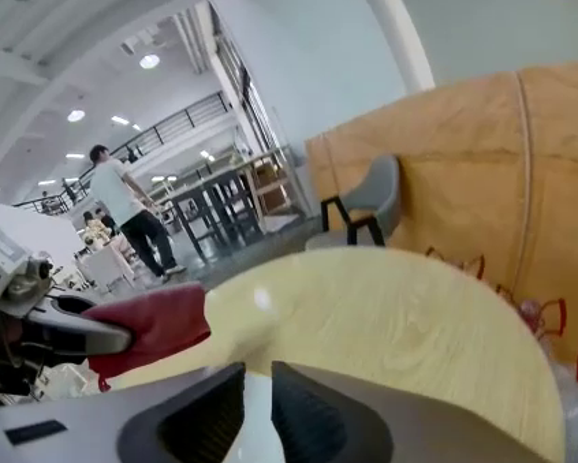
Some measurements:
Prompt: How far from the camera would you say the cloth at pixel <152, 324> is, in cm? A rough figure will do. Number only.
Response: 17

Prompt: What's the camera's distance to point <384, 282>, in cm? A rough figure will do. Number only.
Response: 32

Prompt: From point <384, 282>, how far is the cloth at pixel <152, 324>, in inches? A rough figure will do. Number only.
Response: 13

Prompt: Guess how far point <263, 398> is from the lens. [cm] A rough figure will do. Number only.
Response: 19

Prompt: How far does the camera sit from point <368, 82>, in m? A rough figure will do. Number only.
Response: 0.90

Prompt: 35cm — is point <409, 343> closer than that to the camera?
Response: Yep.

